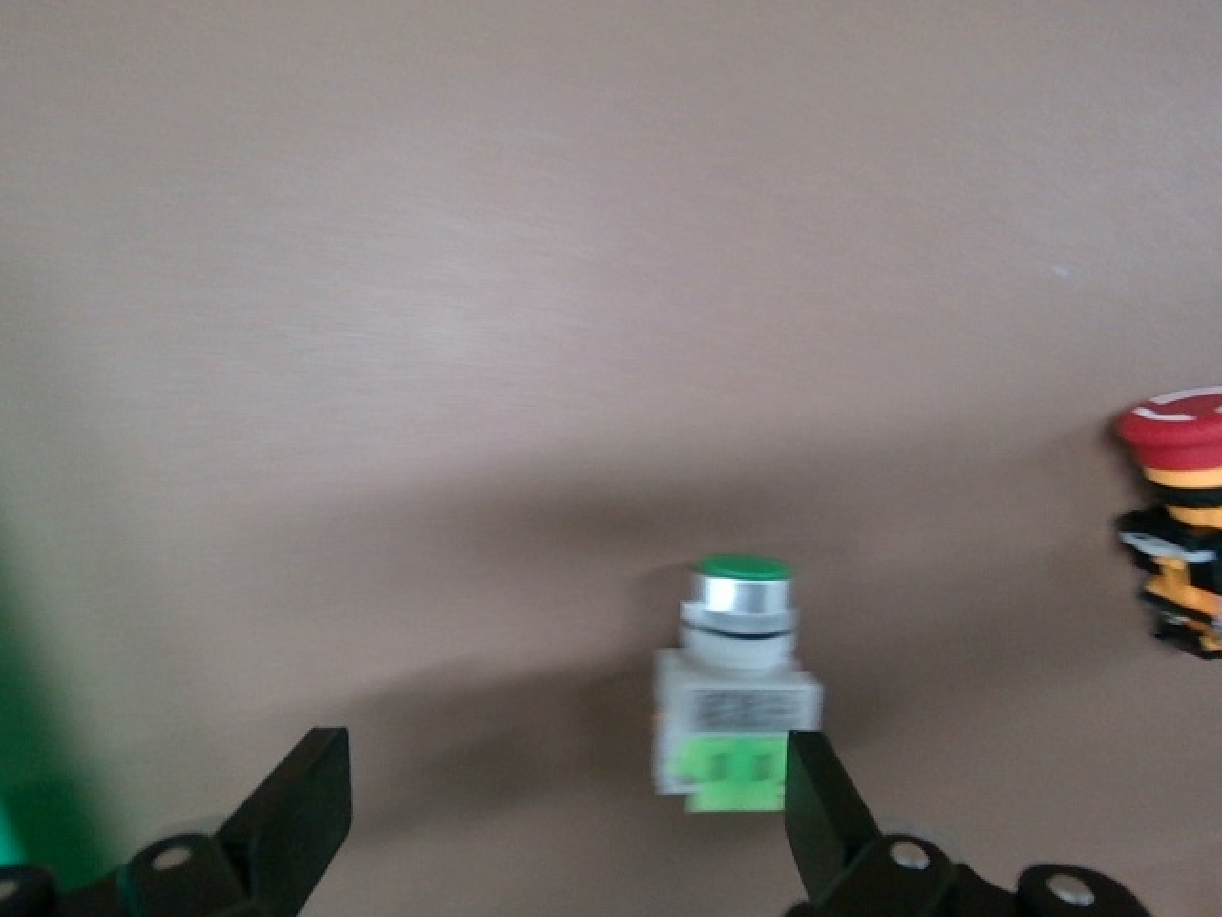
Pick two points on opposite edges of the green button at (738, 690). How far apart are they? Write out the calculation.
True size ≈ 6.6 cm
Edge pixels: (736, 811), (742, 557)
Size in the image = sqrt((742 - 736)^2 + (811 - 557)^2) = 254 px
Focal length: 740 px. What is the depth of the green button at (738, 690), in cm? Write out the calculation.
Depth = focal length * true size / size in the image = 740 * 6.6 / 254 = 19.2 cm
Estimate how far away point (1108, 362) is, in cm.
22.3
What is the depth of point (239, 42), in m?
0.190
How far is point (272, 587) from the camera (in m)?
0.202
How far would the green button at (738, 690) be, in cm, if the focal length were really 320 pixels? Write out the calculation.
Depth = focal length * true size / size in the image = 320 * 6.6 / 254 = 8.3 cm
